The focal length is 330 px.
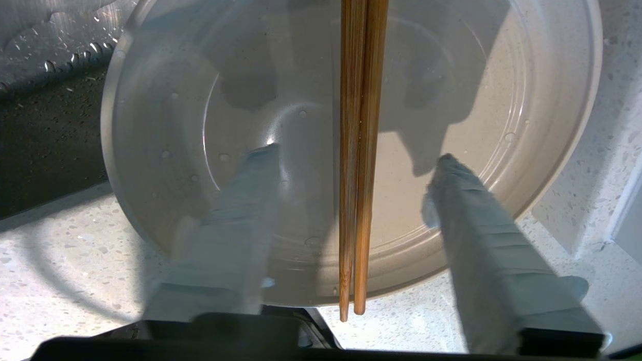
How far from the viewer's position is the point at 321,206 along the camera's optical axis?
184mm

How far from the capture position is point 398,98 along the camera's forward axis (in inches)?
6.03

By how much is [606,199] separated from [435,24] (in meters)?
0.130

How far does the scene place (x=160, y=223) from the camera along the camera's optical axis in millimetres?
149

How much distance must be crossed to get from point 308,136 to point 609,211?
0.167m

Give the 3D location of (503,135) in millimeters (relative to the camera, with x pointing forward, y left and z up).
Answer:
(169, -95, 23)

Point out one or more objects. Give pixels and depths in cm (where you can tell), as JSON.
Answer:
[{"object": "plate", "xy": [508, 97], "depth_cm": 15.6}, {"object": "chopsticks", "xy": [360, 148]}]

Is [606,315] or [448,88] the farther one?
[606,315]

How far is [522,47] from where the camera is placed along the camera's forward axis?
0.459 feet

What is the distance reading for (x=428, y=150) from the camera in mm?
171

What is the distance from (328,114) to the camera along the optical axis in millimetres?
153

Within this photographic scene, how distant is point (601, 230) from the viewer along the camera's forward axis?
0.184 metres

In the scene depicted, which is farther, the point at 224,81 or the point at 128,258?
the point at 128,258

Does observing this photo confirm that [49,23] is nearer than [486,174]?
No

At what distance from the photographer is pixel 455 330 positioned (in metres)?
0.323

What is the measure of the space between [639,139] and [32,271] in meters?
0.316

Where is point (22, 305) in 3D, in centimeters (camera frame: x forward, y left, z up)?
(20.1, 17.9, -7.5)

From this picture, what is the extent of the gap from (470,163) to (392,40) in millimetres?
82
